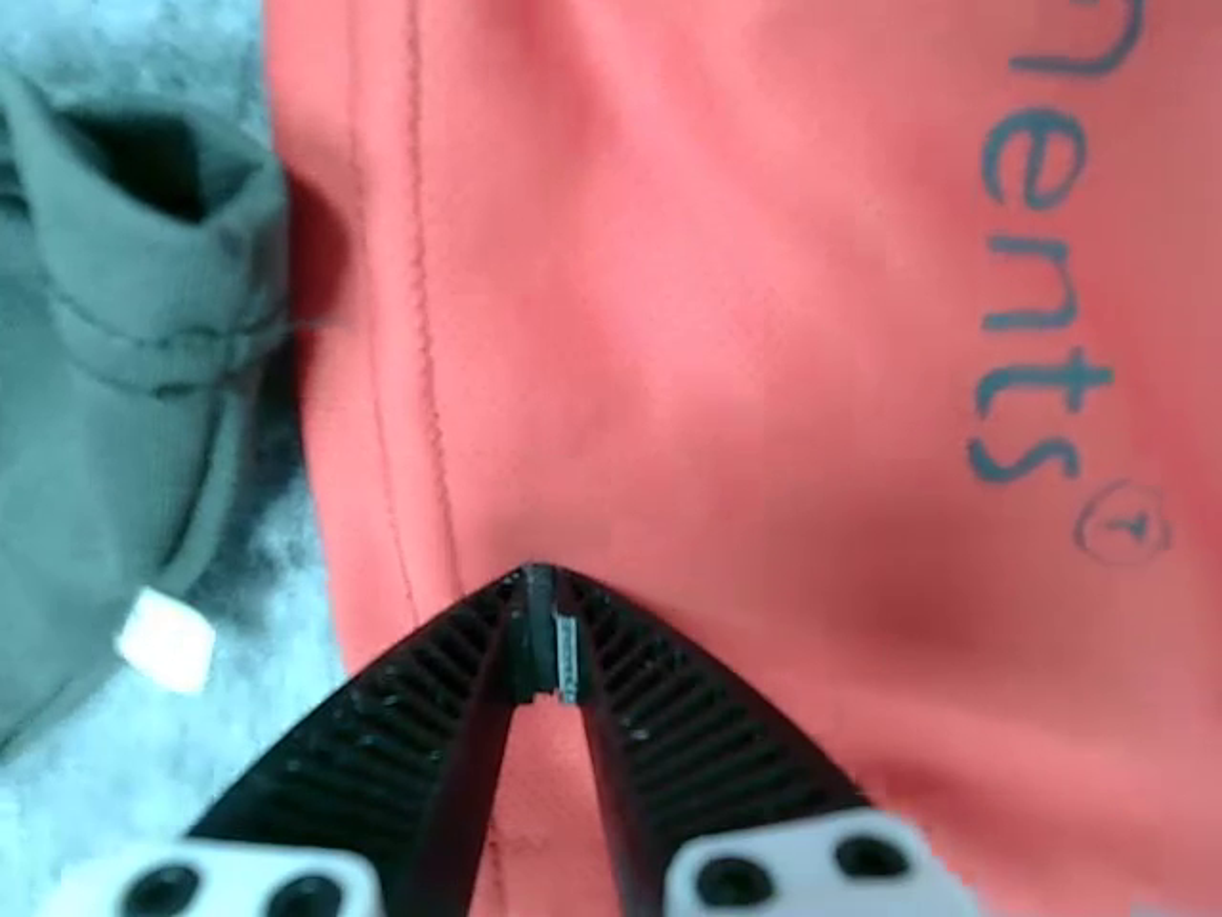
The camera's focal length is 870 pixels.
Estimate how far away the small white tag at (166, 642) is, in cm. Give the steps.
Real size ~ 1.3 cm
Opposite edges: (124, 621), (211, 665)
Size in the image = sqrt((211 - 124)**2 + (665 - 621)**2) = 97 px
Distance = focal length * real size / size in the image = 870 * 1.3 / 97 = 11.7 cm
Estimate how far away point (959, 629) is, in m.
0.12
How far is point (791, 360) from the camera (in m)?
0.11
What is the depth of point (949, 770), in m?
0.12
